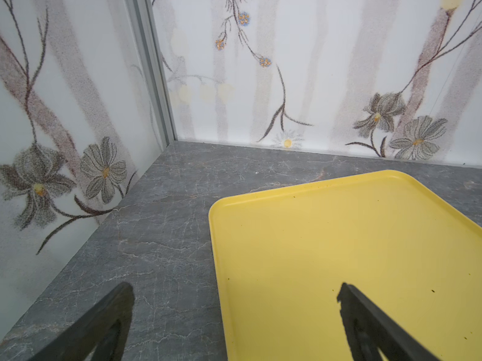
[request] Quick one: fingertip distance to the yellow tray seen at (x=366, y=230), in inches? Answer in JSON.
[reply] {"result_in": 11.2}
